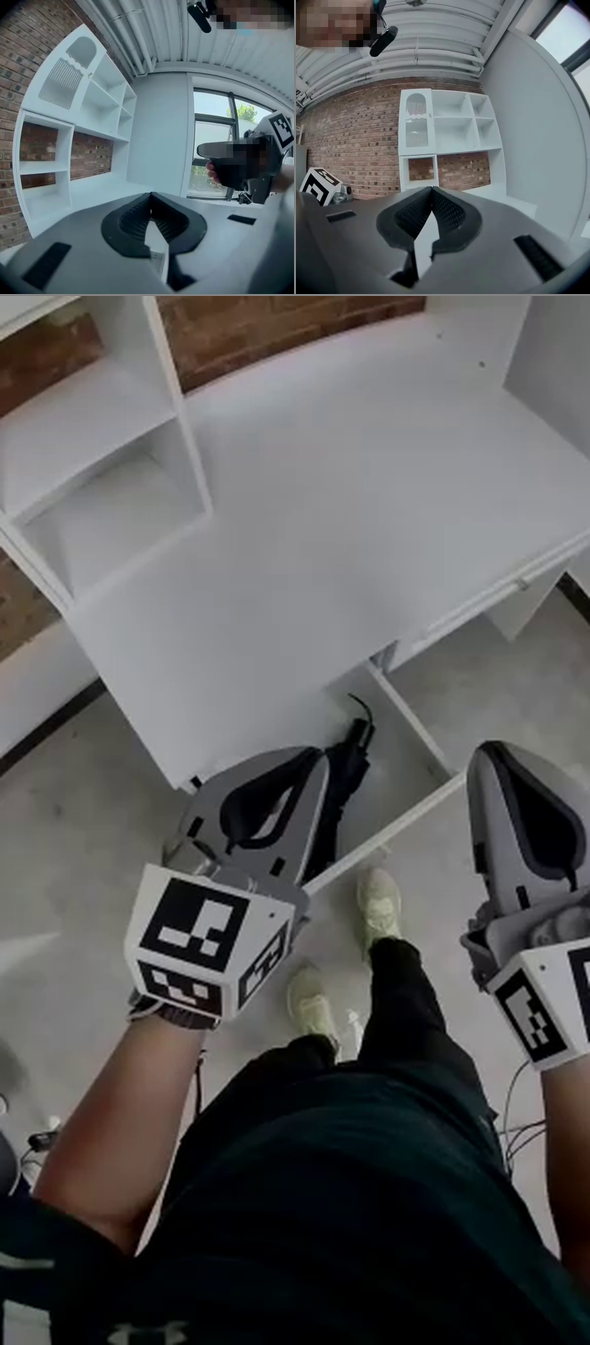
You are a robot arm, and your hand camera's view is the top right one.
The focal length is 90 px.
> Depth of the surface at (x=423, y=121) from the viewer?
Roughly 684 millimeters.
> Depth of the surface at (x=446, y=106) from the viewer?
Roughly 1007 millimeters.
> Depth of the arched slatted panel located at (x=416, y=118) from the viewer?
Roughly 673 millimeters.
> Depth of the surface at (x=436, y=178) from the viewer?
Roughly 662 millimeters.
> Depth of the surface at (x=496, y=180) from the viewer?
Roughly 879 millimeters.
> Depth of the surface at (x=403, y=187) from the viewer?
Roughly 577 millimeters.
